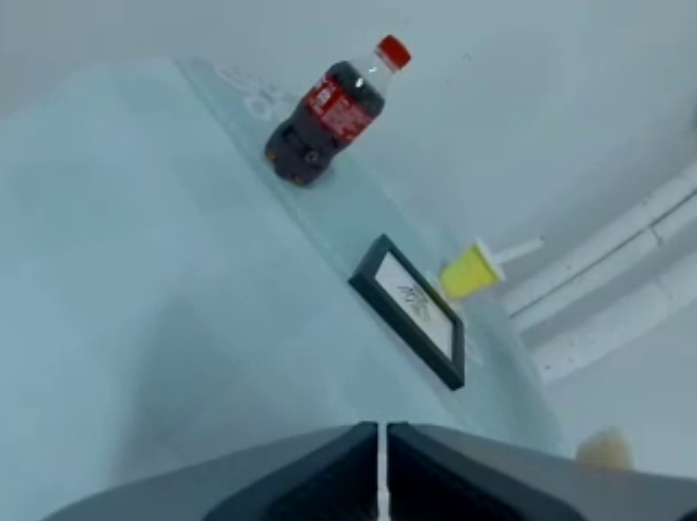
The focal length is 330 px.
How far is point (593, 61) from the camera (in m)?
0.664
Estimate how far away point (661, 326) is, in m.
0.662
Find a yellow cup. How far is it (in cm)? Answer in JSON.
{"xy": [470, 270], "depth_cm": 45.0}
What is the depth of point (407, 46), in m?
0.638
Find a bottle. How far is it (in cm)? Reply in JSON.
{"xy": [346, 100], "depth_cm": 25.8}
